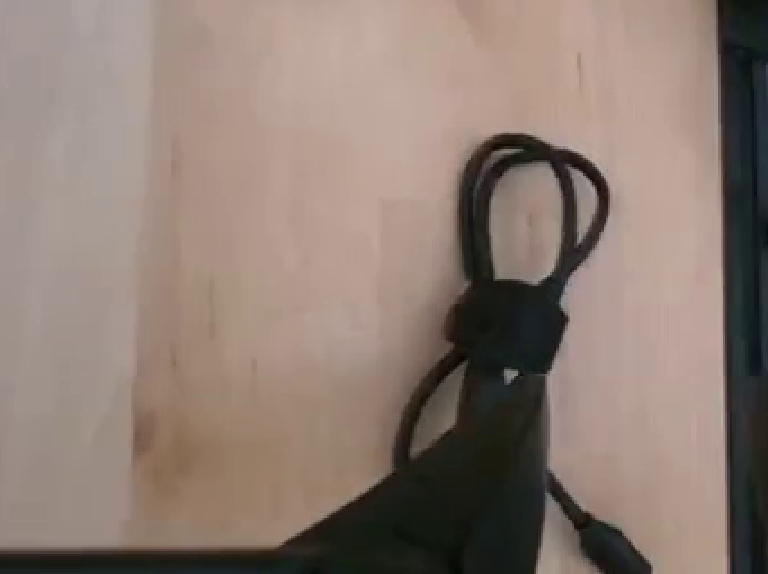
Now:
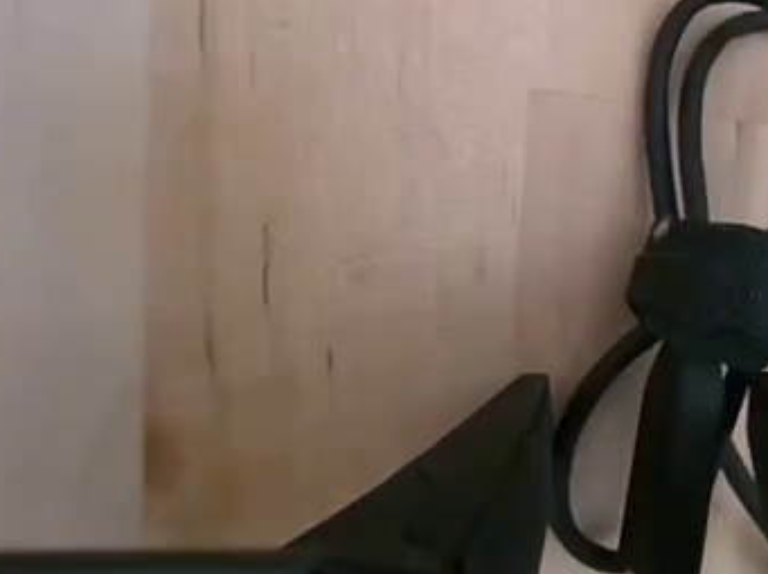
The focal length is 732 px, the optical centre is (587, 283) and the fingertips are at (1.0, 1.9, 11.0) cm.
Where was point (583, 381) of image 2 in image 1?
[421, 383]
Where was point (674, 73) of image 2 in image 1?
[476, 188]
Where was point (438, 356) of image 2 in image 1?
[326, 367]
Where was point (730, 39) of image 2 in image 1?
[509, 167]
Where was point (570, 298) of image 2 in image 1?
[412, 332]
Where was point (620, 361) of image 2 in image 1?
[444, 371]
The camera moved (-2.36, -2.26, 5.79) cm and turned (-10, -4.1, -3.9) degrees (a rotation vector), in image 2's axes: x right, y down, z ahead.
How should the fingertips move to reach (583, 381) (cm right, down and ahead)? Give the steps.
Same point in image 1: (421, 383)
Lens distortion: small
Without the rotation = (421, 383) rotated by (10, 4.1, 3.9) degrees = (474, 245)
Shift in y = 245 - 381 = -136 px
Pixels from centre = 245 - 283 = -38 px
Depth = (focal length * move down - pixels from centre * move ahead) / shift = (732 * (-2.26) - (-38) * 5.79) / (-136) = (-1654.32 - (-220.02)) / (-136) = -1434.3 / (-136) = 10.5 cm
Right of the camera = (x - centre x) * depth / focal length = (583 - 587) * 10.5 / 732 = -0.1 cm
Down from the camera = (y - centre y) * depth / focal length = (381 - 283) * 10.5 / 732 = 1.4 cm
Offset = (right, down, depth) - fingertips = (-0.1, 1.4, 10.5) - (1.0, 1.9, 11.0) = (-1.1, -0.5, -0.5) cm
Between the fingers? yes
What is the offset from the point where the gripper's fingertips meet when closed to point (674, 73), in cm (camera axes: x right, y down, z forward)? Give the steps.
Same point in image 1: (476, 188)
Lens distortion: small
Without the rotation = (476, 188) rotated by (10, 4.1, 3.9) degrees = (537, 49)
Shift in x = 537 - 674 = -137 px
Pixels from centre = 537 - 587 = -50 px
Depth = (focal length * move right - pixels from centre * move ahead) / shift = (732 * (-2.36) - (-50) * 5.79) / (-137) = (-1727.52 - (-289.5)) / (-137) = -1438.02 / (-137) = 10.5 cm
Right of the camera = (x - centre x) * depth / focal length = (674 - 587) * 10.5 / 732 = 1.2 cm
Down from the camera = (y - centre y) * depth / focal length = (73 - 283) * 10.5 / 732 = -3.0 cm
Offset = (right, down, depth) - fingertips = (1.2, -3.0, 10.5) - (1.0, 1.9, 11.0) = (0.2, -4.9, -0.5) cm
Between the fingers? no
